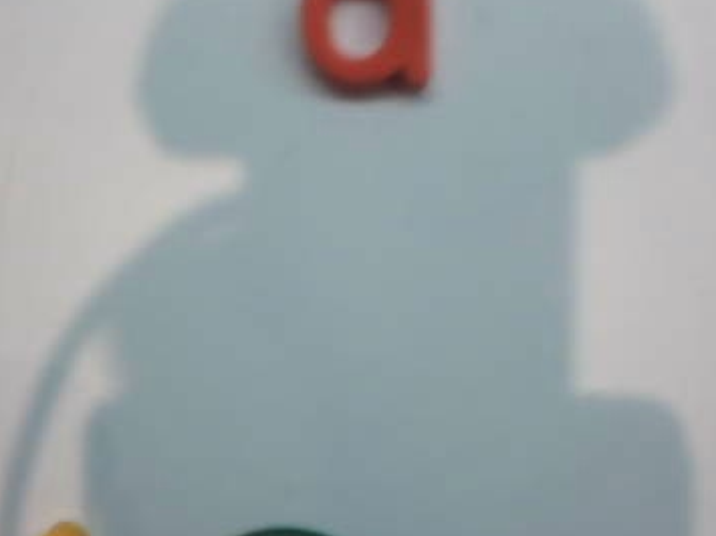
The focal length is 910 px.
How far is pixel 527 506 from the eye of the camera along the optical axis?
0.151 metres

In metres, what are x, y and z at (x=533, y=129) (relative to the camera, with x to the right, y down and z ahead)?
(0.029, -0.023, 0.150)

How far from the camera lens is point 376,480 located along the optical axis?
15.1 cm

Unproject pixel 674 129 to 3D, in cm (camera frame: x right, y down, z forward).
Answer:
(5.2, -2.3, 15.0)

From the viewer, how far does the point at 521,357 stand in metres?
0.151

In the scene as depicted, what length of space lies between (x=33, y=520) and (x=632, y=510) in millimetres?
98

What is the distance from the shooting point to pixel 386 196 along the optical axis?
15.0 centimetres

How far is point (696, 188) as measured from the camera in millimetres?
150

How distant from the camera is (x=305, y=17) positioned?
0.147m

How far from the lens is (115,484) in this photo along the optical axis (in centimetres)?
15.2

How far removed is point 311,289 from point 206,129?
3.1 cm

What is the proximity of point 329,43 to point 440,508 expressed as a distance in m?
0.078

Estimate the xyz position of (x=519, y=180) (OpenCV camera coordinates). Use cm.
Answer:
(2.6, -1.4, 15.0)

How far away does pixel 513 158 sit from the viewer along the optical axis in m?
0.150

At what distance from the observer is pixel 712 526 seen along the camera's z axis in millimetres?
150

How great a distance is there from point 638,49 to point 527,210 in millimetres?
32

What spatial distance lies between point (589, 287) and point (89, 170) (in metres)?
0.084

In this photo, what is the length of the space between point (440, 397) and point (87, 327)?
0.059m
